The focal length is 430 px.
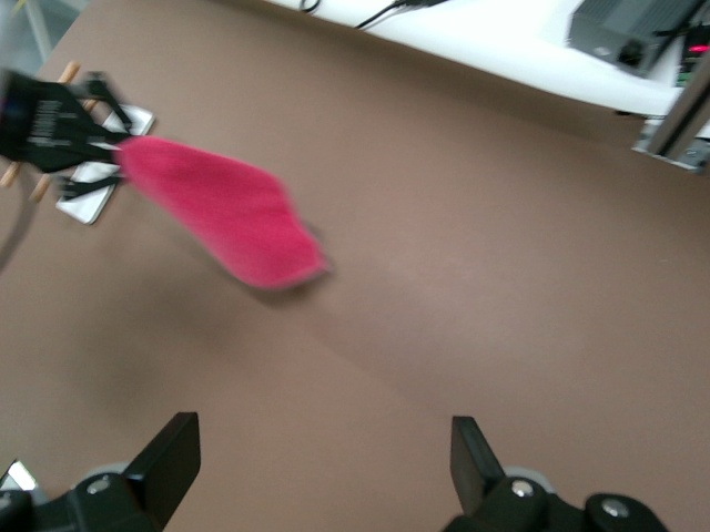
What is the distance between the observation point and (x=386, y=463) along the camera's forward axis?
0.543 m

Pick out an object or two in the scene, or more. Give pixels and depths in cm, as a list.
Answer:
- rack (87, 206): 81.9 cm

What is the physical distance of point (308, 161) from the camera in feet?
2.290

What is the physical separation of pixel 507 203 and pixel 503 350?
19.9cm

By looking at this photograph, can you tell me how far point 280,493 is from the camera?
1.880 ft

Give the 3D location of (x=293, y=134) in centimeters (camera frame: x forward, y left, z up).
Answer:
(72.2, 10.8, 22.4)

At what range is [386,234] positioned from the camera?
2.049 feet

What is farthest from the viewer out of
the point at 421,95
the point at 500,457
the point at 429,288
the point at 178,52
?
the point at 178,52

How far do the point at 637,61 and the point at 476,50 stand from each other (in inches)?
8.64

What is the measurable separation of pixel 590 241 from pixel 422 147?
268 millimetres

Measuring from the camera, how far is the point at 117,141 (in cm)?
46.7

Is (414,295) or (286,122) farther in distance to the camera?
(286,122)

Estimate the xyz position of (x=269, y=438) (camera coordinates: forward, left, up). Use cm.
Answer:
(59.8, 12.4, -23.9)

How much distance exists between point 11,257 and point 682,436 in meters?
1.133

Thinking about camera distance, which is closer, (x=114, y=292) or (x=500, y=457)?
(x=500, y=457)

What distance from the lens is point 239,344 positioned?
2.133 ft

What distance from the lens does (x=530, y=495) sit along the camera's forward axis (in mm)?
100

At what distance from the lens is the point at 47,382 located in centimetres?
74.2
